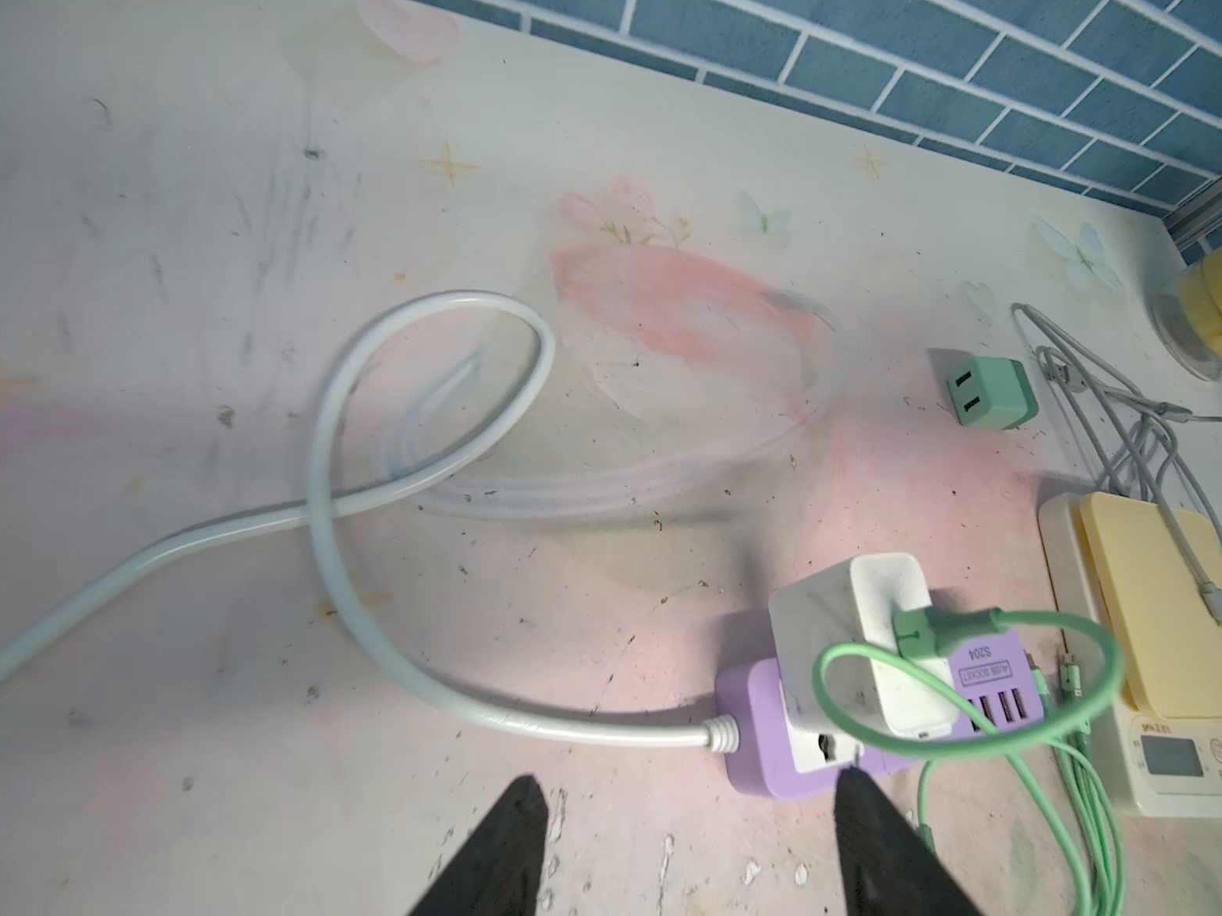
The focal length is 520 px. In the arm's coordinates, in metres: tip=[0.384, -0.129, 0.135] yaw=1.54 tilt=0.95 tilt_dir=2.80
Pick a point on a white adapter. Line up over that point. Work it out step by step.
White adapter: at (838, 606)
Going straight down, the gripper lands at: (564, 754)
Offset right in the image: about 0.073 m
Offset up in the image: about 0.042 m
Image right, in the arm's axes = (cos(yaw), sin(yaw)) = (cos(1.54), sin(1.54)) = (0.031, 1.000)
Image up, in the arm's axes = (-sin(yaw), cos(yaw)) = (-1.000, 0.031)
Move = offset right * image right + offset up * image up = 0.073 * (0.031, 1.000) + 0.042 * (-1.000, 0.031) = (-0.040, 0.074) m
Target = tip + move = (0.384, -0.129) + (-0.040, 0.074) = (0.344, -0.055) m
Distance to move = sqrt((-0.040)^2 + 0.074^2) = 0.084 m
Lined up to begin with (within 0.02 m)? 0.084 >= 0.02, so no
